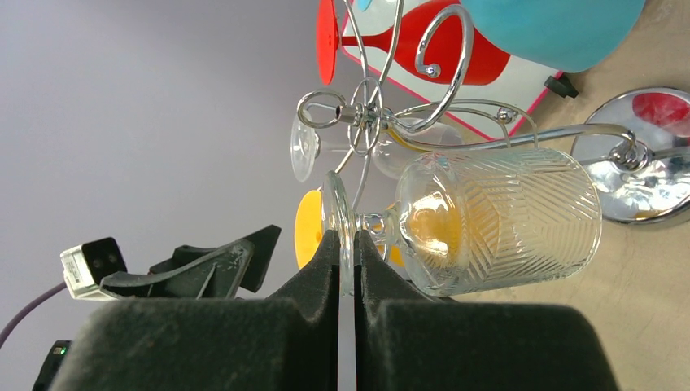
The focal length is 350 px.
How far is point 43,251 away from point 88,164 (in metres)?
0.159

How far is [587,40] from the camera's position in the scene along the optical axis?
0.767 ft

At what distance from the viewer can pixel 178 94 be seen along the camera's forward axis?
0.603 m

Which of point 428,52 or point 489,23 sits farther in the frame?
point 428,52

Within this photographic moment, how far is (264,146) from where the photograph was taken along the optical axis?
0.660 metres

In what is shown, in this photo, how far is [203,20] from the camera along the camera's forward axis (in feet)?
1.968

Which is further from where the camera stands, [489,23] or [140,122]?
[140,122]

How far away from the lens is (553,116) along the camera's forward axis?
1.546ft

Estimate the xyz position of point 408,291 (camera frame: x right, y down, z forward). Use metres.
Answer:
(0.013, 0.021, 0.084)

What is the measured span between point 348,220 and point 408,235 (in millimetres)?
27

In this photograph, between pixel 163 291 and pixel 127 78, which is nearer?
pixel 163 291

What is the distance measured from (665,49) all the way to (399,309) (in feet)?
1.569

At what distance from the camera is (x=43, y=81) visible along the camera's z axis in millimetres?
542

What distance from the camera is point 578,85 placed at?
17.28 inches

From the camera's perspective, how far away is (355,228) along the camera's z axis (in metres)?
0.136

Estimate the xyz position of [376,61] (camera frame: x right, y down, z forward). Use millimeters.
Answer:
(37, -210, 531)

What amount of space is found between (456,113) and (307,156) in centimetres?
28.9
